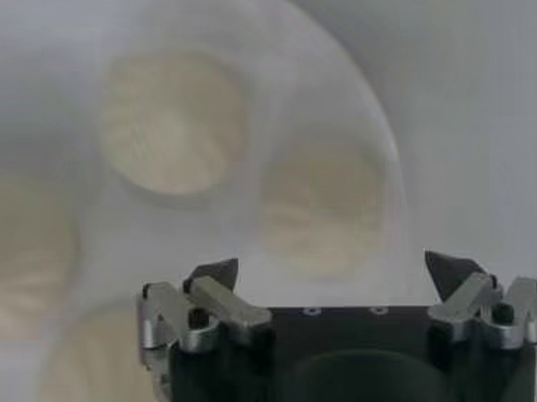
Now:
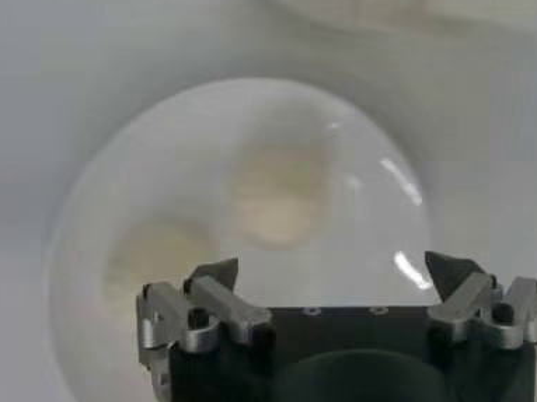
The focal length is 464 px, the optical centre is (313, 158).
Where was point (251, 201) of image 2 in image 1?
[139, 134]
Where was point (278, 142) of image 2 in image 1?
[172, 45]
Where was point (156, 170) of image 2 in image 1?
out of view
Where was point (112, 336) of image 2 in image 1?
out of view
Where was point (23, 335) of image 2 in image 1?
out of view
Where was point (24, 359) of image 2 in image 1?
out of view
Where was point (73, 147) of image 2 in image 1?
out of view
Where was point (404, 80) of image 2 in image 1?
out of view
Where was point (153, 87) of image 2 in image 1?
out of view
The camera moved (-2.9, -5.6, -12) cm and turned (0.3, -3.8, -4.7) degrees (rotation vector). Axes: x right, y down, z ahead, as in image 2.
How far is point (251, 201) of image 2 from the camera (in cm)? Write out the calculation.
Same point in image 1: (139, 134)
Lens distortion: small
Corrected for the turn = (139, 134) rotated by (-0.3, 3.8, 4.7) degrees = (176, 124)
Parallax in y = 124 - 201 = -77 px
Pixels from centre = 124 - 158 = -34 px
Depth = (focal length * move down - pixels from centre * move ahead) / parallax = (464 * (-5.6) - (-34) * (-12)) / (-77) = (-2598.4 - 408) / (-77) = -3006.4 / (-77) = 39.0 cm
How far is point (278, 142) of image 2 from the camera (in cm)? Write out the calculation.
Same point in image 1: (172, 45)
Lens distortion: small
Corrected for the turn = (172, 45) rotated by (-0.3, 3.8, 4.7) degrees = (215, 40)
Parallax in y = 40 - 142 = -102 px
Pixels from centre = 40 - 158 = -118 px
Depth = (focal length * move down - pixels from centre * move ahead) / parallax = (464 * (-5.6) - (-118) * (-12)) / (-102) = (-2598.4 - 1416) / (-102) = -4014.4 / (-102) = 39.4 cm
